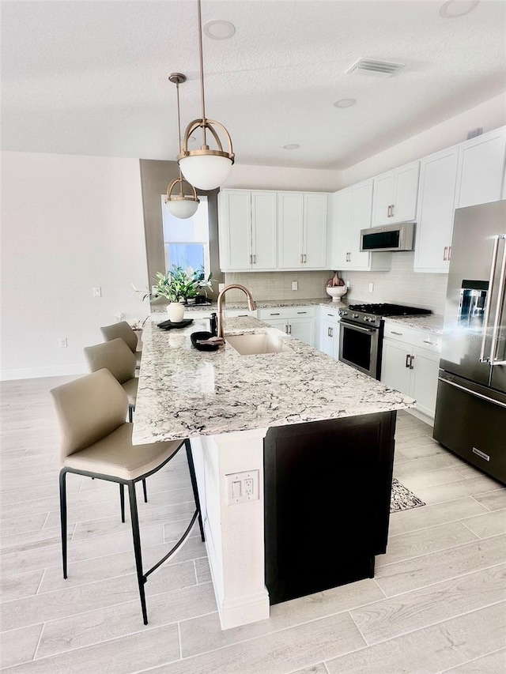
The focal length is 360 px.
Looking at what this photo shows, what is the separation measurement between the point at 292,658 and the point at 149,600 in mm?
665

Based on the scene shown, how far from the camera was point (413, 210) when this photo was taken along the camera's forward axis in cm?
356

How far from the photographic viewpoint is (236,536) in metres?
1.39

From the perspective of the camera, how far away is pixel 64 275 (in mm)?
4691

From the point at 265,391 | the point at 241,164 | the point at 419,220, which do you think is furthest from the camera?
the point at 241,164

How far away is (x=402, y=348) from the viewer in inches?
135

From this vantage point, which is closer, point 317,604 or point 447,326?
point 317,604

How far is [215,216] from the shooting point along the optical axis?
16.8ft

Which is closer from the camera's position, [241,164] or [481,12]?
[481,12]

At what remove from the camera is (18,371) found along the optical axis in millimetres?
4730

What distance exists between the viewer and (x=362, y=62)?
242 cm

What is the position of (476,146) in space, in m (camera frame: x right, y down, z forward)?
(1.73, -1.47, 2.76)

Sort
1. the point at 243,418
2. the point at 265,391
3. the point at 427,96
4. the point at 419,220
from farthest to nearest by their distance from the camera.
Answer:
the point at 419,220, the point at 427,96, the point at 265,391, the point at 243,418

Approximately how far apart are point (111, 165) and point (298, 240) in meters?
2.66

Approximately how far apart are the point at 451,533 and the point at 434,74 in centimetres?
309

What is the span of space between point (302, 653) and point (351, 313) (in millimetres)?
3262

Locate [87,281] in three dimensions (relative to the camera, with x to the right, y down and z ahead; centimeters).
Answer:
(-221, -74, 478)

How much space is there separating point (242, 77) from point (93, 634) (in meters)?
3.38

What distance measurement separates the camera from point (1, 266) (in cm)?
450

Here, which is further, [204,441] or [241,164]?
[241,164]

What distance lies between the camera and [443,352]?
2.79 metres

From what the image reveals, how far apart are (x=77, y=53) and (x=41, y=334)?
345 centimetres

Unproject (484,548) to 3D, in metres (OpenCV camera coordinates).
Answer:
(1.22, 1.12, 1.89)
